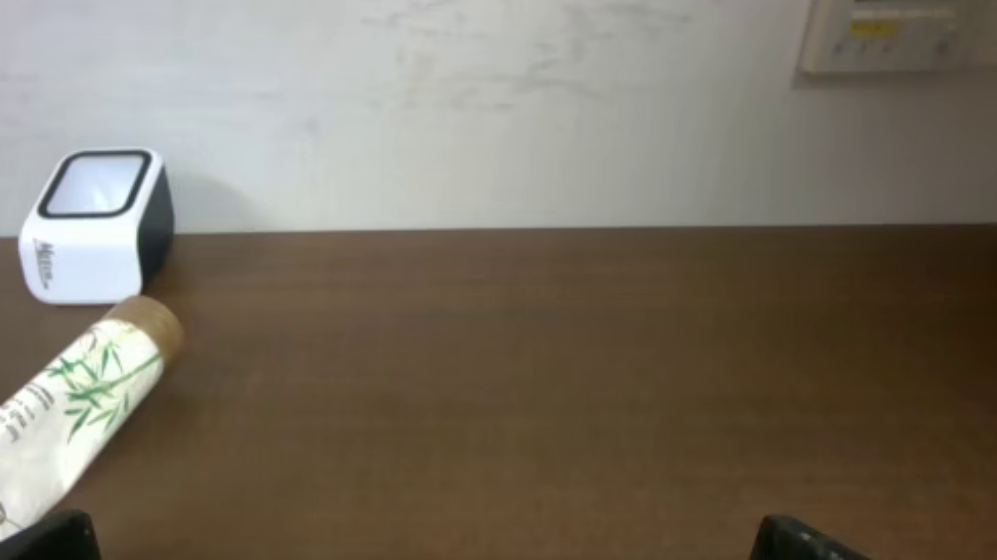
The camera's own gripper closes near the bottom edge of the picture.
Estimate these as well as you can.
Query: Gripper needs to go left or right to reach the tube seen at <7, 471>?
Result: Left.
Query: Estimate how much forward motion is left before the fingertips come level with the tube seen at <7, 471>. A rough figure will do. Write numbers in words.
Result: Seventeen centimetres.
